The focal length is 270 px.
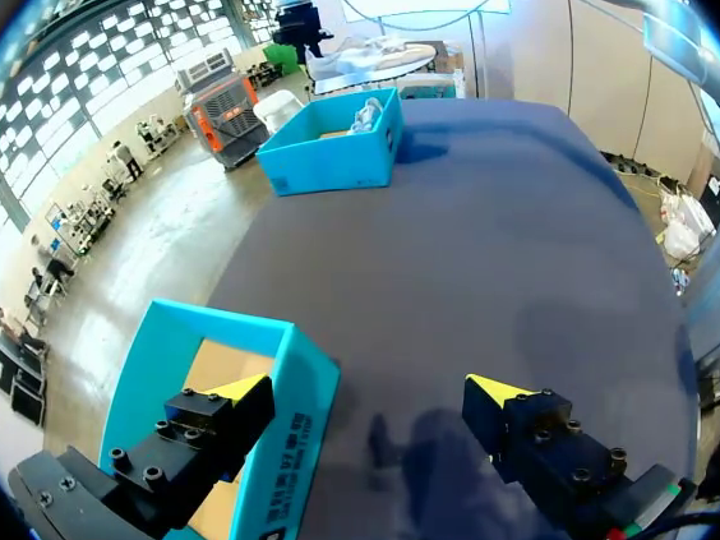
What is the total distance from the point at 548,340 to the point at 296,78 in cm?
728.4

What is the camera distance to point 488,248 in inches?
16.57

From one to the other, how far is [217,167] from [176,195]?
765 mm

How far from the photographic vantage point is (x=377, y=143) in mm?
503

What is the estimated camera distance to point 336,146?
20.67 inches

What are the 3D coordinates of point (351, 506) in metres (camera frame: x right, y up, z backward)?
(-0.013, -0.288, -0.236)

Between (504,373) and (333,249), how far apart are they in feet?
1.182

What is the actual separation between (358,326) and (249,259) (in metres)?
0.305

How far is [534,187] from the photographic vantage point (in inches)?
19.11

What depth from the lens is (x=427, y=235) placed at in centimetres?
47.1

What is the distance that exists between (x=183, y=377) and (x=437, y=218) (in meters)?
0.563

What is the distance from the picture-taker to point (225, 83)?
2.279 m

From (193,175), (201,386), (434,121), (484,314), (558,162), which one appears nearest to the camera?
(484,314)

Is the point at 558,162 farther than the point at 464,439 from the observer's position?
Yes

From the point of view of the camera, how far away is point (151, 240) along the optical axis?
2656 millimetres

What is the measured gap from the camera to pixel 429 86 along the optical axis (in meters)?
1.777

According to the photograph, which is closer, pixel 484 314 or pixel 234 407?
pixel 234 407

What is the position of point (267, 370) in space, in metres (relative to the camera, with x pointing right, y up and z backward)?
(-0.144, -0.154, -0.379)

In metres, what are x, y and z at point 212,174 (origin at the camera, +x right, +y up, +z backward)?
(-2.083, 1.356, -3.232)

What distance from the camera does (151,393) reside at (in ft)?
1.040

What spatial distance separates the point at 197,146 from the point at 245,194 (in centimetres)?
389.5

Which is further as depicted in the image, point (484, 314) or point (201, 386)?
point (201, 386)

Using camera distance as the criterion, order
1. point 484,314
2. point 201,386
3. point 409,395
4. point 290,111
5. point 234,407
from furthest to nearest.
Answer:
point 290,111
point 201,386
point 484,314
point 409,395
point 234,407
